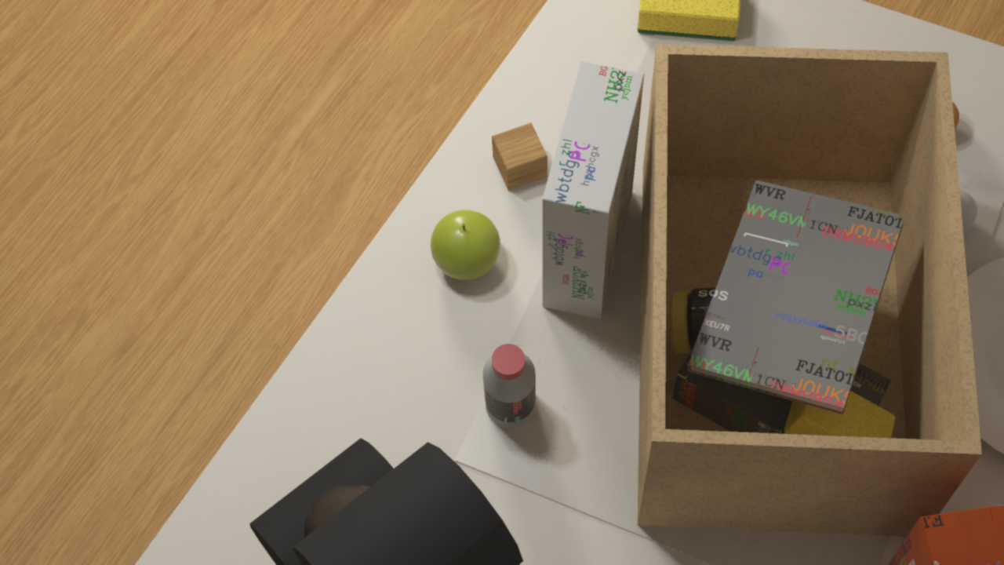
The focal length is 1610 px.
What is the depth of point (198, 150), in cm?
247.1
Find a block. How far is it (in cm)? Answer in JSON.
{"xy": [519, 156], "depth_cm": 160.6}
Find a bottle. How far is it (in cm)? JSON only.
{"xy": [509, 387], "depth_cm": 144.7}
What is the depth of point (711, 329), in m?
1.400
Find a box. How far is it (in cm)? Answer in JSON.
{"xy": [590, 188], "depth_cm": 138.6}
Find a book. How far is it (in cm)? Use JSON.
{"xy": [797, 296], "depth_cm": 140.6}
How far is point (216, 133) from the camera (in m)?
2.483
